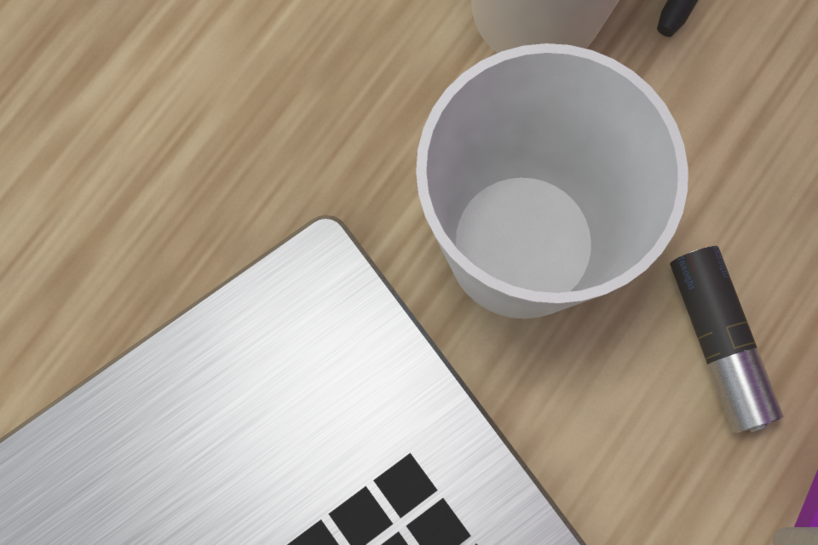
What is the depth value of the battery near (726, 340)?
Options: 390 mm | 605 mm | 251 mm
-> 390 mm
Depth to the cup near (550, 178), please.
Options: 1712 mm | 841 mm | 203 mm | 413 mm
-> 413 mm
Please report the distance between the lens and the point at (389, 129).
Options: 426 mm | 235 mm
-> 426 mm
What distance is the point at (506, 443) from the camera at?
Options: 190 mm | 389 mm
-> 389 mm
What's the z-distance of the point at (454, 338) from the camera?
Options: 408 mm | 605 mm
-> 408 mm
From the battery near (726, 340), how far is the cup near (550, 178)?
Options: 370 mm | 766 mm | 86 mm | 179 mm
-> 86 mm
